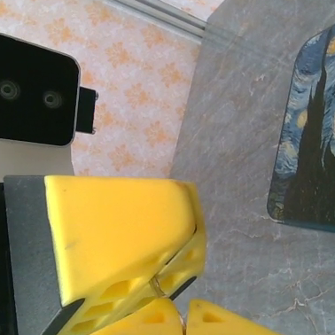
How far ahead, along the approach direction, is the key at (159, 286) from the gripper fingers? 0.009 m
